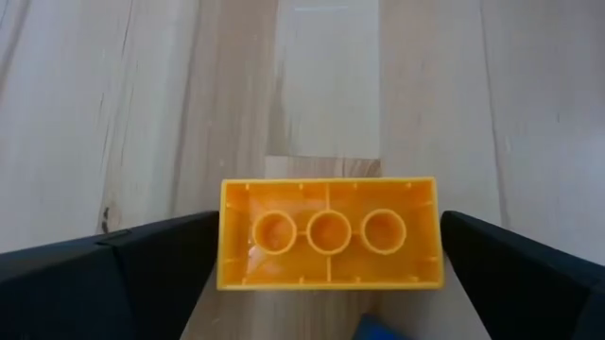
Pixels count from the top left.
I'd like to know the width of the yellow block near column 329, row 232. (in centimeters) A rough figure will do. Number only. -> 3
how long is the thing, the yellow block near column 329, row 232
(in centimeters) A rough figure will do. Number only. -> 6
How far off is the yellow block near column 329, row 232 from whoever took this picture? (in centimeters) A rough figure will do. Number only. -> 9
